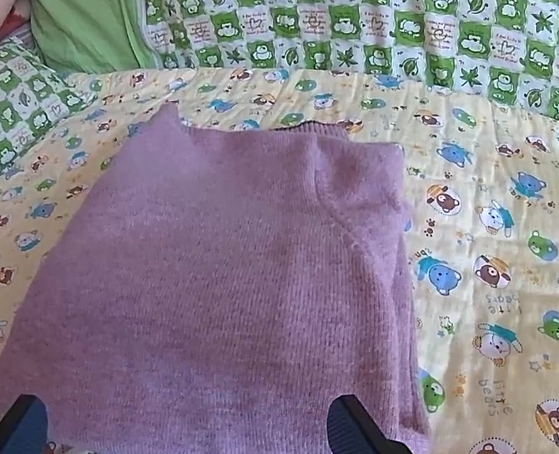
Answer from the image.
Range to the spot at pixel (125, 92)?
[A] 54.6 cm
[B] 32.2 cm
[A] 54.6 cm
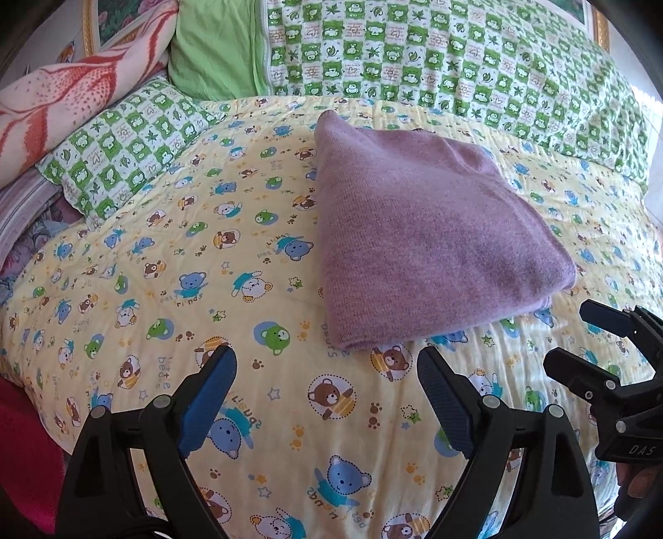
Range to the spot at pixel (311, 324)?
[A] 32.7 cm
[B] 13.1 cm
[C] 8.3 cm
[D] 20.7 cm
[D] 20.7 cm
